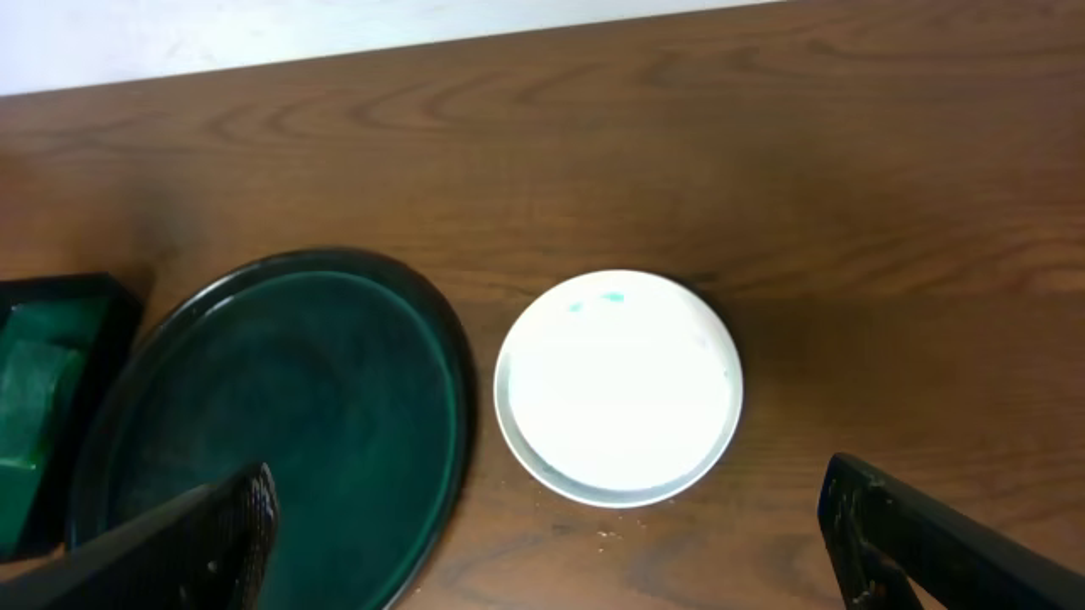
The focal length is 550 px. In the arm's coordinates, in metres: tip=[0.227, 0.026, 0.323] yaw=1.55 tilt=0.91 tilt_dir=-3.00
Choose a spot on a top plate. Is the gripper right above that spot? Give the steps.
Top plate: pixel (619, 388)
Where the gripper would land: (632, 559)
Error right in the image ≈ -0.002 m
Error up in the image ≈ 0.121 m
Image right, in the arm's axes = (cos(yaw), sin(yaw)) = (cos(1.55), sin(1.55)) = (0.021, 1.000)
Image up, in the arm's axes = (-sin(yaw), cos(yaw)) = (-1.000, 0.021)
Move = error right × image right + error up × image up = -0.002 × (0.021, 1.000) + 0.121 × (-1.000, 0.021) = (-0.121, 0.001) m
Target = tip + move = (0.227, 0.026) + (-0.121, 0.001) = (0.106, 0.027) m
Distance to move = √((-0.121)² + 0.001²) = 0.121 m
Lined up (within 0.02 m)? 0.121 ≥ 0.02, so no
